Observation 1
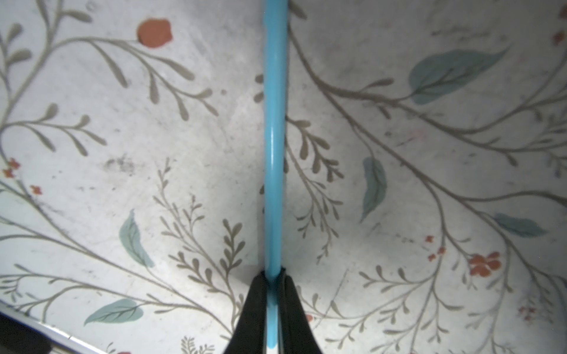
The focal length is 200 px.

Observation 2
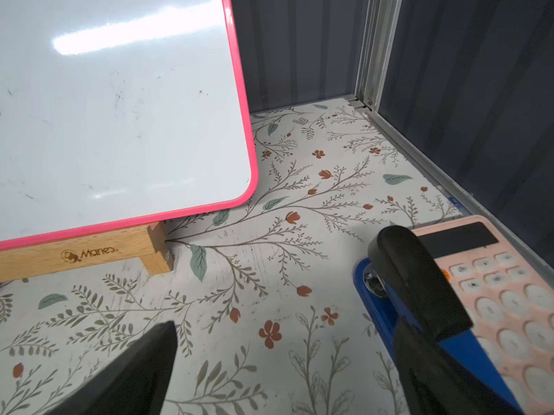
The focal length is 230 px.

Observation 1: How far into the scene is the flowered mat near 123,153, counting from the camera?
74 mm

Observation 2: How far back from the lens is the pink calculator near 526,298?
157 mm

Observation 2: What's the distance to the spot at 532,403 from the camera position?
125 mm

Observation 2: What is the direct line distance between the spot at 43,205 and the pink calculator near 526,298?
353 mm

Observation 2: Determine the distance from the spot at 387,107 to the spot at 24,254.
520 mm

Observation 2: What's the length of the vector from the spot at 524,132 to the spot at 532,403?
237 mm

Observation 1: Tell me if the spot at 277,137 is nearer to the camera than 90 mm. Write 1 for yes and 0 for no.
1

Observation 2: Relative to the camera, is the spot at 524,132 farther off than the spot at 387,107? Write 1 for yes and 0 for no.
0

